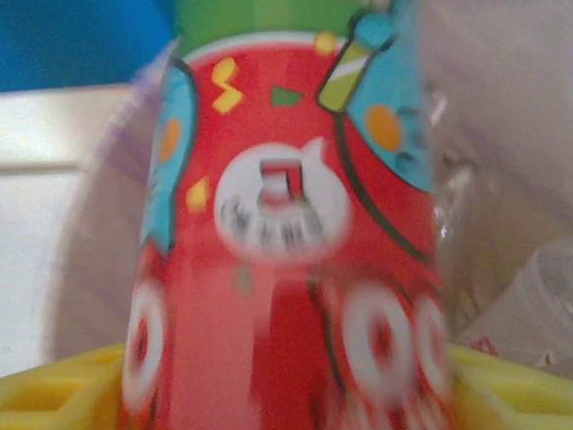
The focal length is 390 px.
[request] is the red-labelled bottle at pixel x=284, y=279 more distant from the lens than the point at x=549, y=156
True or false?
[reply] False
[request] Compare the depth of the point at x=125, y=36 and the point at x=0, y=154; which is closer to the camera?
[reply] The point at x=125, y=36
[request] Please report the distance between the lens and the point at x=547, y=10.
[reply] 16.5 cm
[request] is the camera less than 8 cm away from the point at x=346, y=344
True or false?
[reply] True
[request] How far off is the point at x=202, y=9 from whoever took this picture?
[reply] 8.2 cm
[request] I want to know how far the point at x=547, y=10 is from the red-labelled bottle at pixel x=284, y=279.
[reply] 17.9 cm
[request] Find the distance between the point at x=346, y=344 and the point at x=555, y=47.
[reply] 18.3 cm
